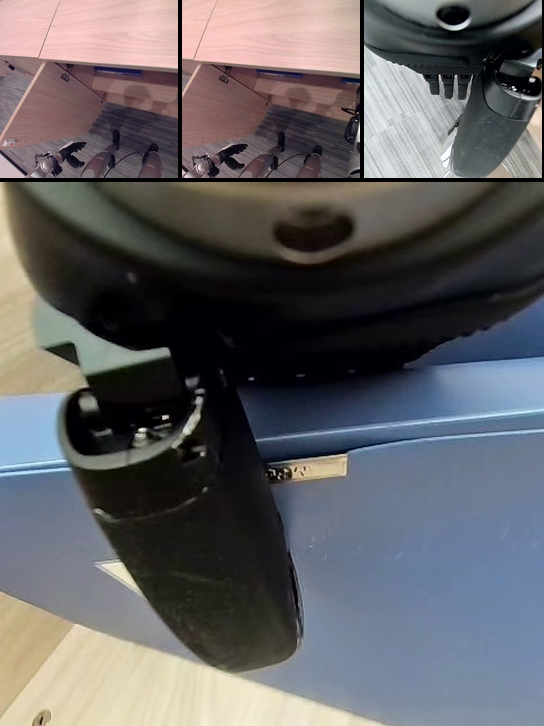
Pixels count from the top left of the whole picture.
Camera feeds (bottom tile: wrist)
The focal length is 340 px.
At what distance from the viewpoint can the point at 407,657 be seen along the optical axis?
0.461ft

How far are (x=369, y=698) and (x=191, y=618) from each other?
0.141m

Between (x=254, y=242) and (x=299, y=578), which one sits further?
(x=299, y=578)

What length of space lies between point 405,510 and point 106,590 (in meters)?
0.116

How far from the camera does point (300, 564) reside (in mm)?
105

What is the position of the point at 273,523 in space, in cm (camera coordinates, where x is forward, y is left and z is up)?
(7.3, 0.0, -1.5)

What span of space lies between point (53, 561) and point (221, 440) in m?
0.101

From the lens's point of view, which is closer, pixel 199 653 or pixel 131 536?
pixel 131 536

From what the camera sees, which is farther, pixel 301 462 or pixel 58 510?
pixel 58 510

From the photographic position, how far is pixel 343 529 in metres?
0.092

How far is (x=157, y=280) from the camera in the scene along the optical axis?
0.050m

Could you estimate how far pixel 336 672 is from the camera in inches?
6.08

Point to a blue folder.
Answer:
(467, 556)

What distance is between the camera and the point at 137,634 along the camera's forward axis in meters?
0.156

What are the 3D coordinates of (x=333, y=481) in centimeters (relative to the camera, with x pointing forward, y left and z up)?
(7.9, -1.4, -0.6)

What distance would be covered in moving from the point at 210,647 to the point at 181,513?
0.044m

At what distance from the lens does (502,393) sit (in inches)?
2.80

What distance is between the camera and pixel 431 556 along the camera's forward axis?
0.096 metres
